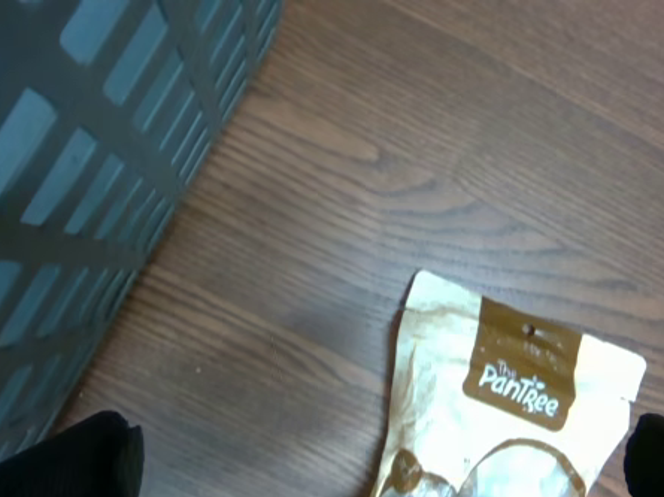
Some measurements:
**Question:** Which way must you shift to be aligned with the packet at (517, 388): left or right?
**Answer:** right

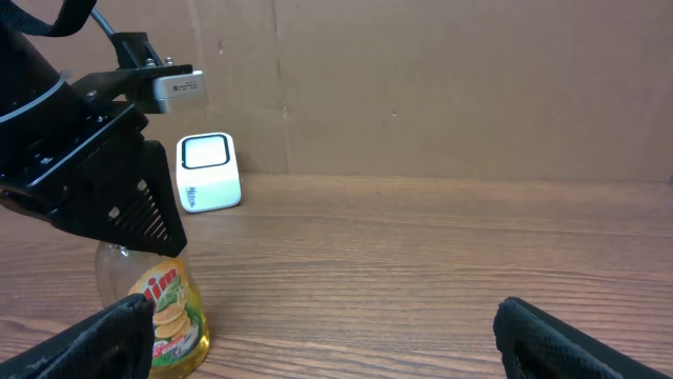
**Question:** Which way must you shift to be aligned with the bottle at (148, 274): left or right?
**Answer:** left

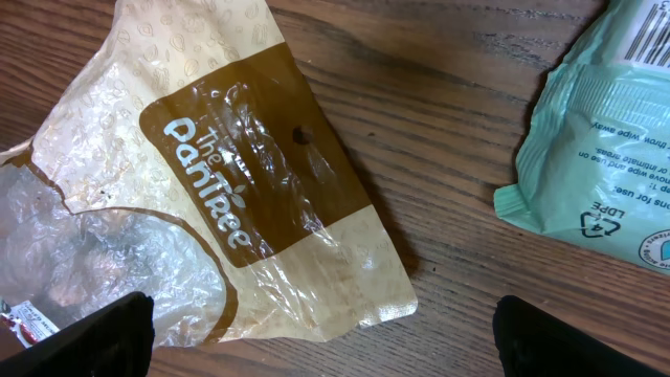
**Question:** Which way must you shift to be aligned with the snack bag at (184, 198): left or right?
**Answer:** left

